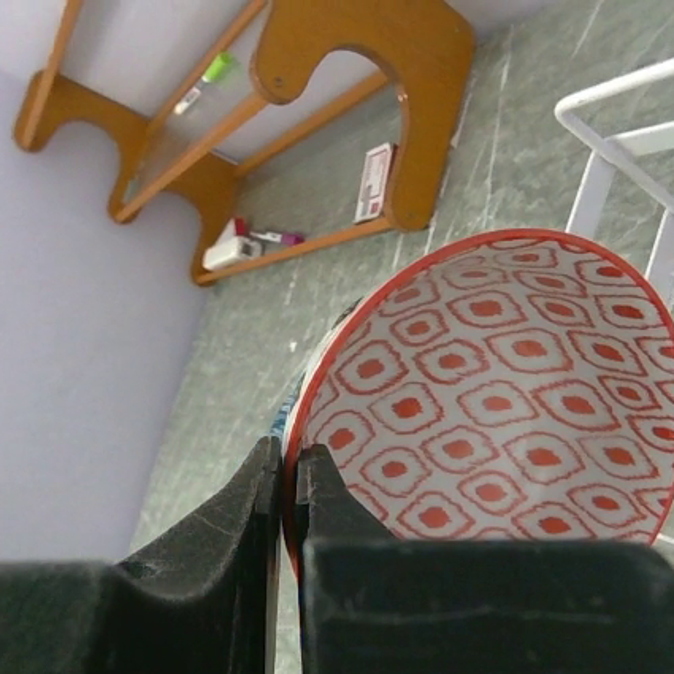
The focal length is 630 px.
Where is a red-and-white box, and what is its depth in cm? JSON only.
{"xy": [379, 157], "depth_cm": 54.4}
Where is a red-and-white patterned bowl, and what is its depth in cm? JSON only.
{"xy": [500, 395], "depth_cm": 18.4}
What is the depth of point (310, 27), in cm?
44.0
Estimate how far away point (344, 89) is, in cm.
66.6
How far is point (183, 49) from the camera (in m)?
0.673
